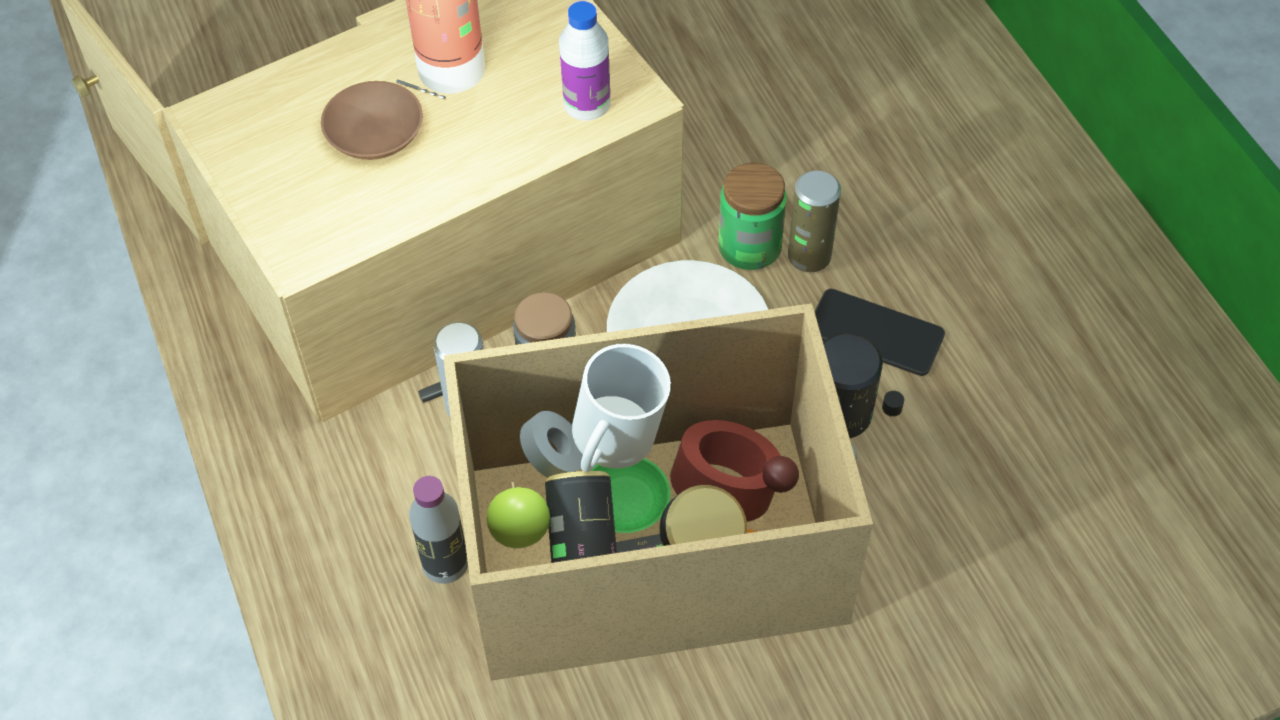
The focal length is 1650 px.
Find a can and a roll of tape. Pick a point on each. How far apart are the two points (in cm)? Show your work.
Can: at (701, 516), depth: about 165.2 cm
Roll of tape: at (542, 449), depth: about 165.0 cm
Difference in the image plane: about 17.3 cm
Depth difference = 165.2 - 165.0 = 0.2 cm
Straight-line distance = sqrt(difference in the image plane^2 + depth difference^2) = sqrt(17.3^2 + 0.2^2) = 17.3 cm
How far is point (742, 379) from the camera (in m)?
1.768
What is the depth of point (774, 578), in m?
1.607
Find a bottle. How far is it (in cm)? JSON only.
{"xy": [585, 64], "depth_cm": 173.8}
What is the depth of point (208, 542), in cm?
270.1
